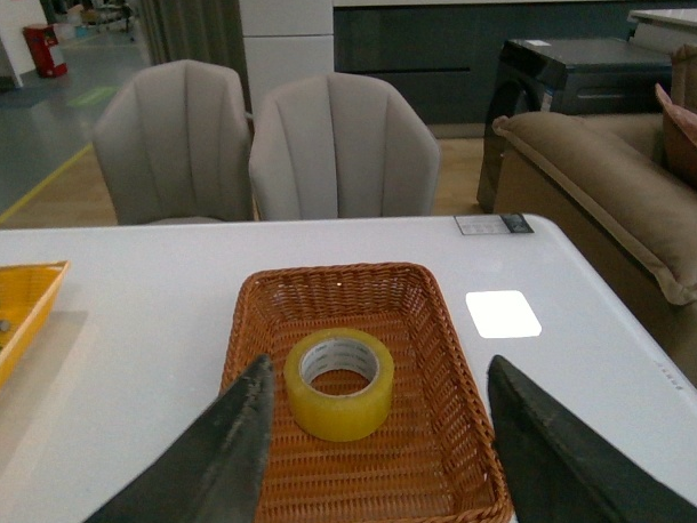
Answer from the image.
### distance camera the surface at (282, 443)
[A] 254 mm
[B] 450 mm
[B]

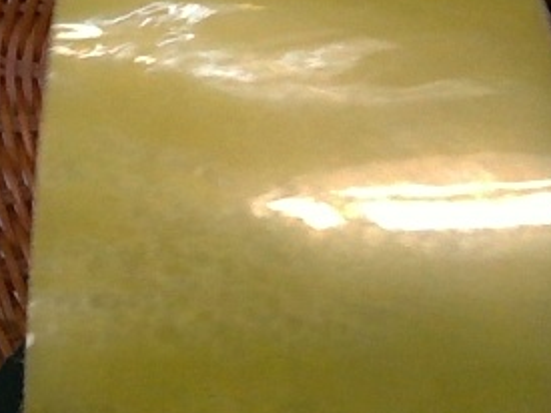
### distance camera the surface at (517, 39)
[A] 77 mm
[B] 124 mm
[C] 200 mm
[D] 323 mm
[A]

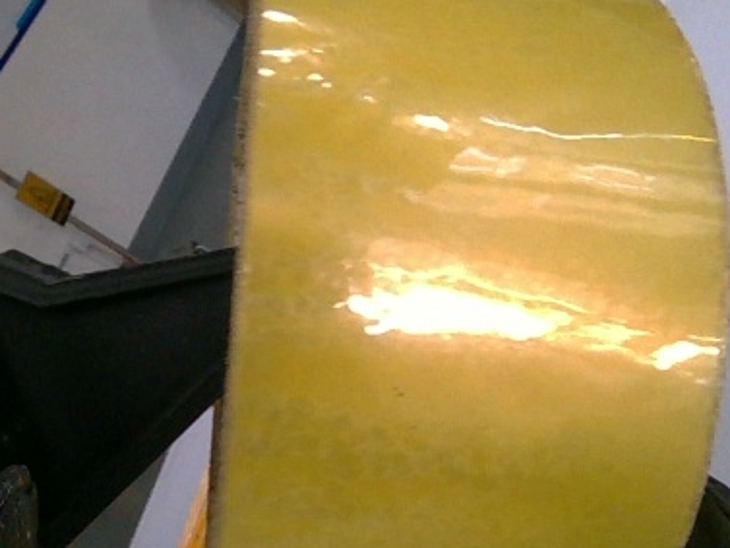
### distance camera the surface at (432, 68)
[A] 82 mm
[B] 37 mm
[A]

